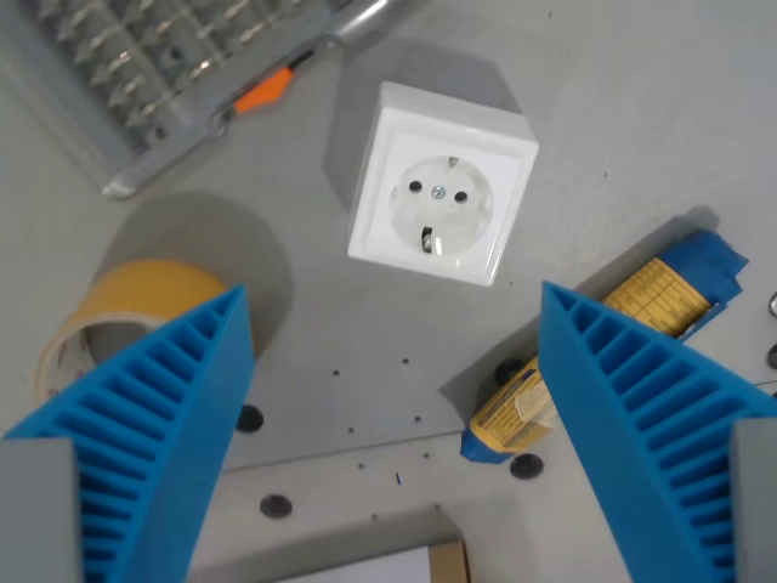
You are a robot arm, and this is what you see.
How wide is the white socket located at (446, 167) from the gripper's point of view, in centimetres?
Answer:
6.3 cm.
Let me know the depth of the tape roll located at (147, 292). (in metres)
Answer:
0.314 m.
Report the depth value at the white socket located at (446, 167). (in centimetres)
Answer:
28.8 cm.
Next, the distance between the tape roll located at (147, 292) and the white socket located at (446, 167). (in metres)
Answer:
0.137 m.
